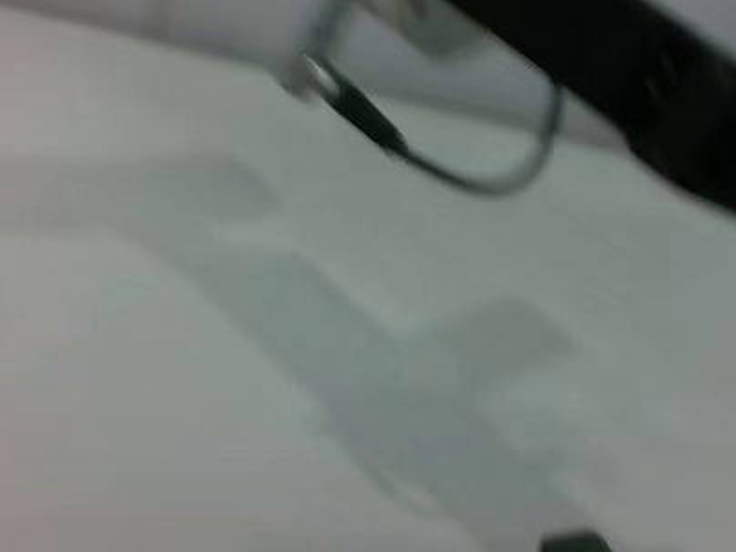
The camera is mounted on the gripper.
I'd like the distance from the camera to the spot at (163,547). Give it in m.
0.358 metres.
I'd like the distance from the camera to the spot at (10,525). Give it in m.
0.348 metres.
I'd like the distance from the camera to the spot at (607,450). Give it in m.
0.475 metres.
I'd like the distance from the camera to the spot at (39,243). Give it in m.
0.466 metres.
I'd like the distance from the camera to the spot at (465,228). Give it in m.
0.593 metres.
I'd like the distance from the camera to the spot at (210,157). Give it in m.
0.567 metres.
